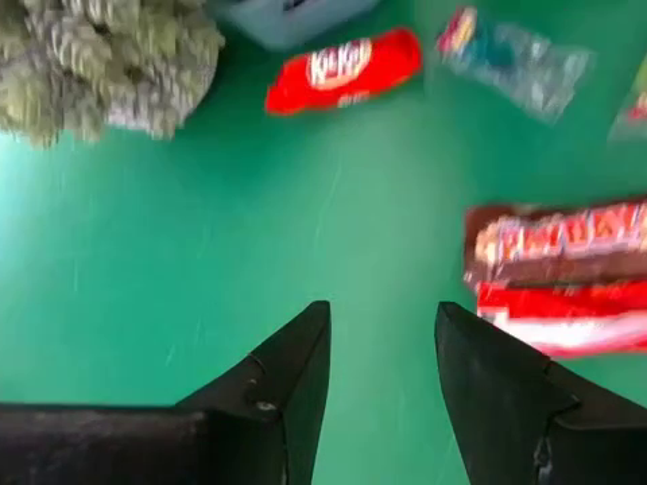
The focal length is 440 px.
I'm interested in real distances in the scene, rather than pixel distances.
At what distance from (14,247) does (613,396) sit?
36.7 centimetres

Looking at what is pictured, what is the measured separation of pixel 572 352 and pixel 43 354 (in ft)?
1.05

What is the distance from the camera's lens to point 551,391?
0.06 m

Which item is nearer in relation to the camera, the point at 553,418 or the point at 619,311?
the point at 553,418

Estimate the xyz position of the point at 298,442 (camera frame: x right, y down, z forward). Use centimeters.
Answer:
(-0.4, 3.2, 6.9)

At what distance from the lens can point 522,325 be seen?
19.0 centimetres

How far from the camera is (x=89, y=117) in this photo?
0.648ft

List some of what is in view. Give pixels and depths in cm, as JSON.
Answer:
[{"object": "red bar", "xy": [588, 315], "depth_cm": 18.0}, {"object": "brown bar", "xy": [582, 237], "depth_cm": 18.1}, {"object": "pale spiky plant ornament", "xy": [77, 61], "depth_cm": 16.9}]

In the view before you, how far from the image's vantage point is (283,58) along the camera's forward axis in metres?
0.26

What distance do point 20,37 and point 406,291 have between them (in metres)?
0.20

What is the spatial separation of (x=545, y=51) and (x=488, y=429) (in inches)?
7.93

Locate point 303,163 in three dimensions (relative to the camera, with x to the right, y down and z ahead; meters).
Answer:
(-0.011, -0.045, 0.248)

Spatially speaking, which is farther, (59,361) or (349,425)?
(59,361)

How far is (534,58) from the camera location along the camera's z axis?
0.692 ft

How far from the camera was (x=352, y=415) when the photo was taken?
0.746 ft

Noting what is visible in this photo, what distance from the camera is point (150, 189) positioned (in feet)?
0.92

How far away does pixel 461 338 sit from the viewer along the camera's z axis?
0.275ft

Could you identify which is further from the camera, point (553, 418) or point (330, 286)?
point (330, 286)
